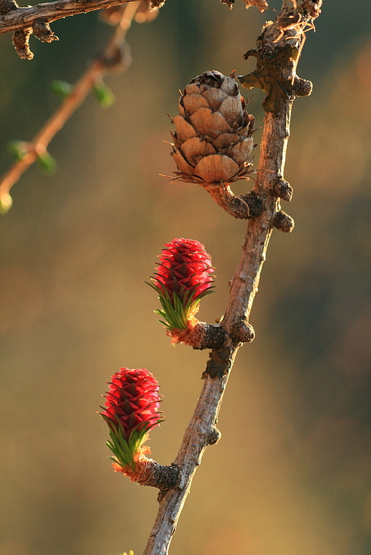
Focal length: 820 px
- What would a ruler say the brown larch cone at (212, 132) is, lengthwise?
- 2.7 cm.
- I'm about to grab the brown larch cone at (212, 132). How wide is it?
- 1.9 cm.
- Estimate the camera's range to the brown larch cone at (212, 132).
- 19.9 cm.
